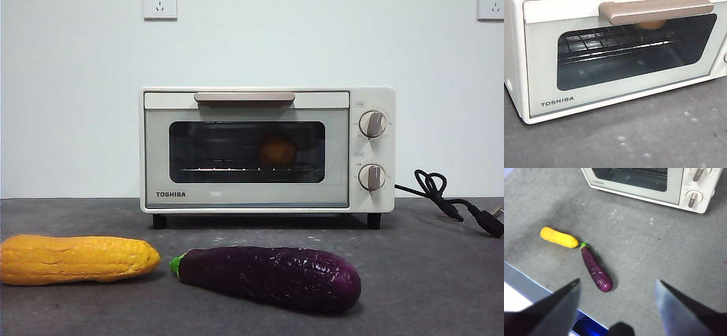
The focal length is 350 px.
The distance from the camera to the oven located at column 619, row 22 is thirty-six centimetres.
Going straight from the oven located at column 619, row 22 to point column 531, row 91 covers thirteen centimetres.
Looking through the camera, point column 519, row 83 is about forty-one centimetres away.
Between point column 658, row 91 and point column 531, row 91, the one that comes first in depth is point column 531, row 91.
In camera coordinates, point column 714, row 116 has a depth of fifty-five centimetres.
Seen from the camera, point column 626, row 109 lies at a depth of fifty-three centimetres.
